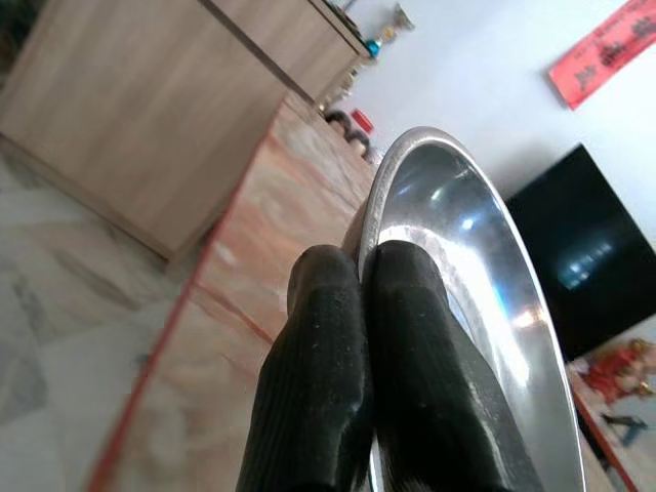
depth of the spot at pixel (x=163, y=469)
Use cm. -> 17.5 centimeters.
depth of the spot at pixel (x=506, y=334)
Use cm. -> 22.2 centimeters.
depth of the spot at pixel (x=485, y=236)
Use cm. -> 21.4 centimeters.
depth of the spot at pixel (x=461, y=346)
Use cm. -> 6.4 centimeters.
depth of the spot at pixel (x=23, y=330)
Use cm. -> 88.1 centimeters.
